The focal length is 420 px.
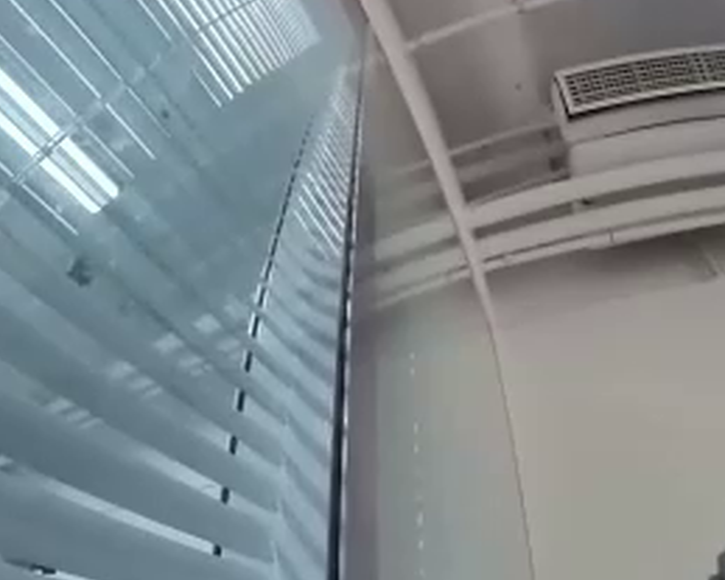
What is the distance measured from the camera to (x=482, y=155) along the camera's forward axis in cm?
253.5

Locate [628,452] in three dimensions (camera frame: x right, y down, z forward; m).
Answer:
(1.236, 0.664, 1.636)

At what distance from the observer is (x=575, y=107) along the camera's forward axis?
1934mm

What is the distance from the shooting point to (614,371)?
1.96 m

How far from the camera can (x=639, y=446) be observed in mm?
1630

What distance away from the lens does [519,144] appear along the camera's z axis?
2475 mm

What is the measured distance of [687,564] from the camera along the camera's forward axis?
117.5 centimetres

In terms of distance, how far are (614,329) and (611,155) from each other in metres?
0.90

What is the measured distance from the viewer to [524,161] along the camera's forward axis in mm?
2506

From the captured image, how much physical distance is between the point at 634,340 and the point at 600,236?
573mm

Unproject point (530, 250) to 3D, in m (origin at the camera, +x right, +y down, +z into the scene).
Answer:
(0.855, -0.234, 2.183)

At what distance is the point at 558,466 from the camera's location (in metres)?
1.74

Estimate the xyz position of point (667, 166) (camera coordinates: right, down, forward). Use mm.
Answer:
(1448, -705, 1901)

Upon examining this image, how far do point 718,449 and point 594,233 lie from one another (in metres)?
1.21

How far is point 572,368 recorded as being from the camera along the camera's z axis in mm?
2082
